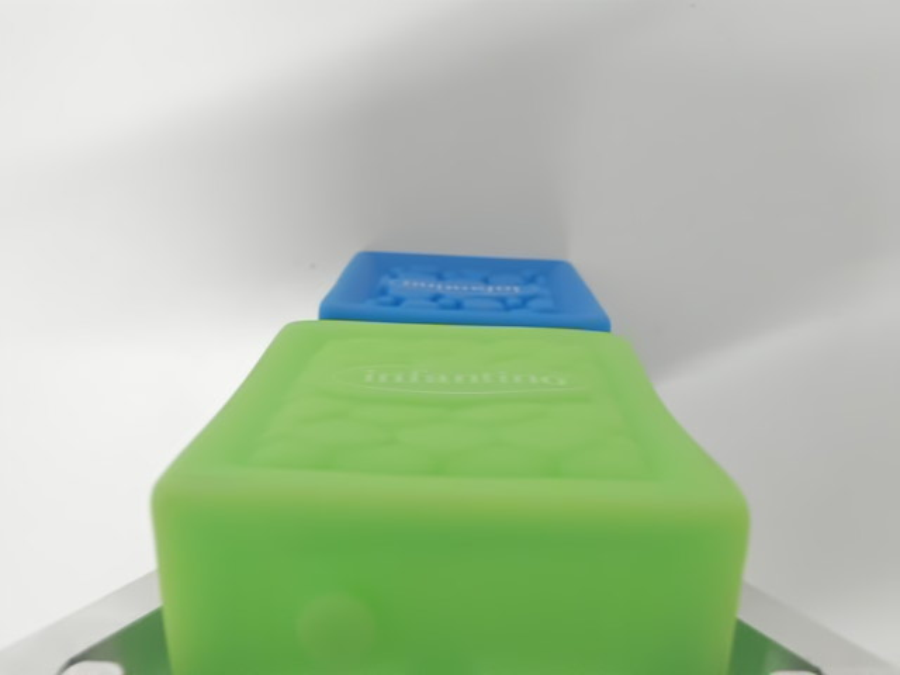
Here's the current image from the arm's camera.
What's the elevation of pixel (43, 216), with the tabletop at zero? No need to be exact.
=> Approx. 0 mm
